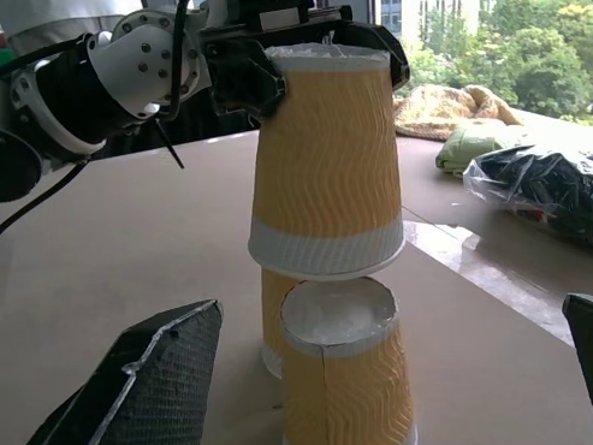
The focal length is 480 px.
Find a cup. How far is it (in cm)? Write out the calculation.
Position in the image: (349, 423)
Edge pixels: (285, 391), (409, 389)
Span in the image = √((409 - 285)² + (391 - 389)²) = 124 px
Physical span ≈ 5.6 cm
Distance = focal length · physical span / span in the image = 480 · 5.6 / 124 = 21.7 cm
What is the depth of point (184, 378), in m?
0.08
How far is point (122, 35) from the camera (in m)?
0.30
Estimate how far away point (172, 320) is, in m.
0.08
